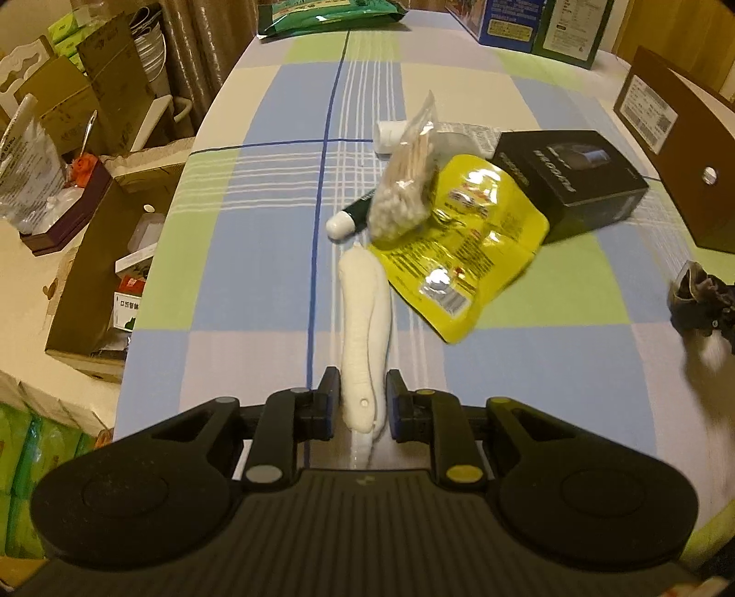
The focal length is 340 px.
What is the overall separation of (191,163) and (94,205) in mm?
595

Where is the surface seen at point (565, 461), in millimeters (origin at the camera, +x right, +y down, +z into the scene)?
(43, 36, 59)

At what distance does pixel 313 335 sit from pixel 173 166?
1.515 ft

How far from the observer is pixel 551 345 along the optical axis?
18.5 centimetres

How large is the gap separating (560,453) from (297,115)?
12.75 inches

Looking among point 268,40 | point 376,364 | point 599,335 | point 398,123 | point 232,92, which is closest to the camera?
point 376,364

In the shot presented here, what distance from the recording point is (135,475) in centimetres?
5.1

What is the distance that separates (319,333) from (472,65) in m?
0.397

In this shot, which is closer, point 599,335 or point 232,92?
point 599,335

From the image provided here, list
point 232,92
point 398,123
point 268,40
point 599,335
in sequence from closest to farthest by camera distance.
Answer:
1. point 599,335
2. point 398,123
3. point 232,92
4. point 268,40

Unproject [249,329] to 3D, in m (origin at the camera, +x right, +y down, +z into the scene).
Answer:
(-0.067, 0.019, 0.188)

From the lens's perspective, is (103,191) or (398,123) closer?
(398,123)

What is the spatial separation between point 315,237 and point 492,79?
31.8 cm

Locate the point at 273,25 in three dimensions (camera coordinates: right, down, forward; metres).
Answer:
(-0.134, -0.385, 0.364)

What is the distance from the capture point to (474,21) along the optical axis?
0.391 metres

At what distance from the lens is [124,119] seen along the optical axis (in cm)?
74.6

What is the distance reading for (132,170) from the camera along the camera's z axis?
657 millimetres

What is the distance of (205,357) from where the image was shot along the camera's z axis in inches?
7.01

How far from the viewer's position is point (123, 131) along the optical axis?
0.745 meters

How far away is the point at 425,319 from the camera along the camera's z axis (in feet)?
0.633

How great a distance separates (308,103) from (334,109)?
0.030 m

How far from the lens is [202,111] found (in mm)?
1291

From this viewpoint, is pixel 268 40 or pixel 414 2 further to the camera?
pixel 414 2
